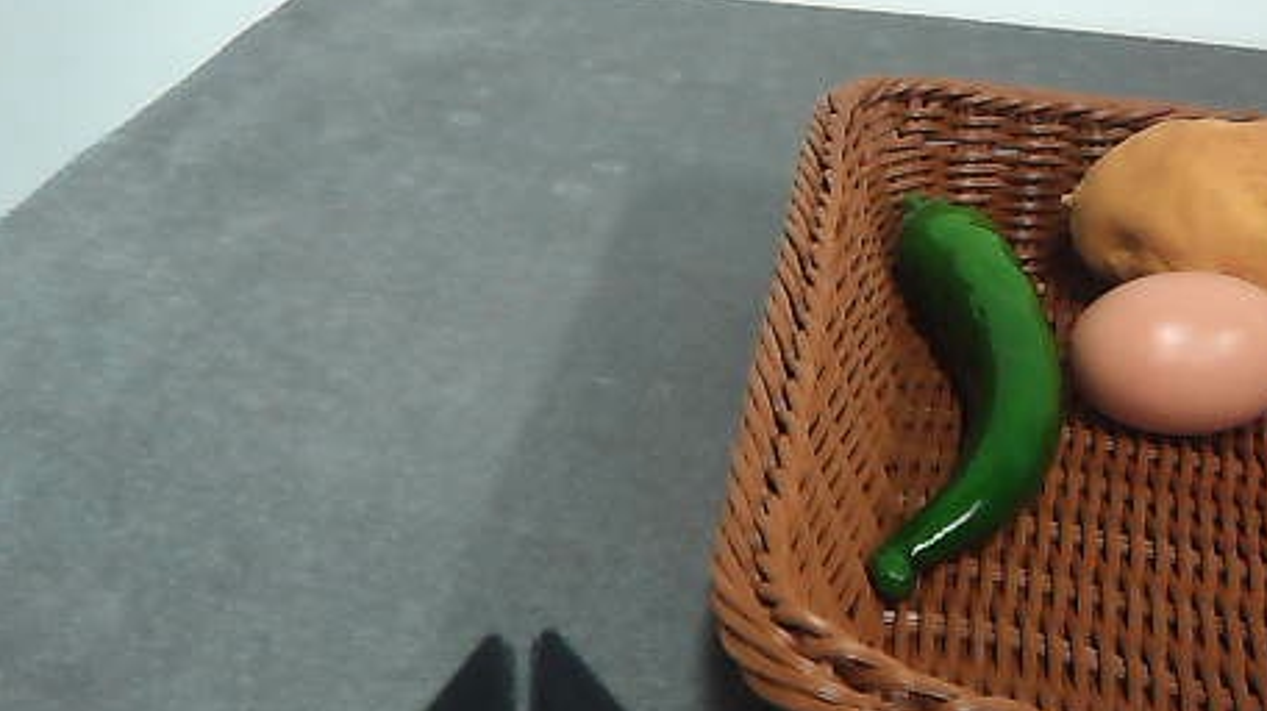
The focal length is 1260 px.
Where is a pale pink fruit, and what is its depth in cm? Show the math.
Position in the image: (1185, 351)
Opposite edges: (1189, 273), (1189, 434)
Size in pixels = 434 - 273 = 161 px
Physical size: about 4.4 cm
Distance from the camera = focal length * physical size / size in pixels = 1260 * 4.4 / 161 = 34.4 cm
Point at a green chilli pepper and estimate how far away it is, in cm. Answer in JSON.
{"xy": [990, 381], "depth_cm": 32.6}
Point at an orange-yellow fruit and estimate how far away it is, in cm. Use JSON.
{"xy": [1237, 212], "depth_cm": 35.1}
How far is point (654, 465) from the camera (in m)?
0.341
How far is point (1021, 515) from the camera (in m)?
0.315
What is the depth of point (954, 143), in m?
0.428
